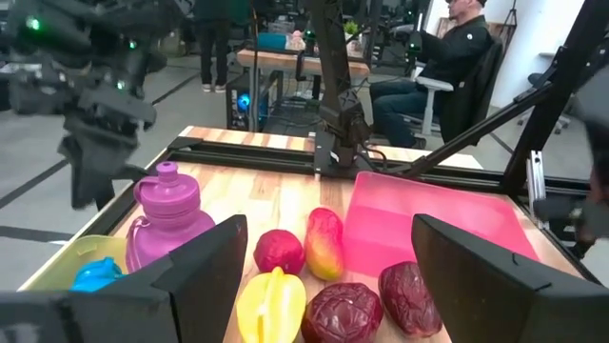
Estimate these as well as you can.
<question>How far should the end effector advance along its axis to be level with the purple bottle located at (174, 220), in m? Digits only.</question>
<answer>0.127</answer>
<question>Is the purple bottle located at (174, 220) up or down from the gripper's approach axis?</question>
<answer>down</answer>
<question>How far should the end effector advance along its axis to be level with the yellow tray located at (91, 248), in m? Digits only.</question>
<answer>0.210</answer>
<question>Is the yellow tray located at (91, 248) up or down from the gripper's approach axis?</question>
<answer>down</answer>
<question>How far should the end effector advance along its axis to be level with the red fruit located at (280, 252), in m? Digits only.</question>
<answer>0.229</answer>
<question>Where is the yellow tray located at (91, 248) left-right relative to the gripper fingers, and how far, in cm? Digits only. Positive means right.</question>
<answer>-26.3</answer>
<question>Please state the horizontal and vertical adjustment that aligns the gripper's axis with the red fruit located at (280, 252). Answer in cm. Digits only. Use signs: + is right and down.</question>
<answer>(-4.4, 16.5)</answer>
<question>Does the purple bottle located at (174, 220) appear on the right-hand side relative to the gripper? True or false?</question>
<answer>false</answer>
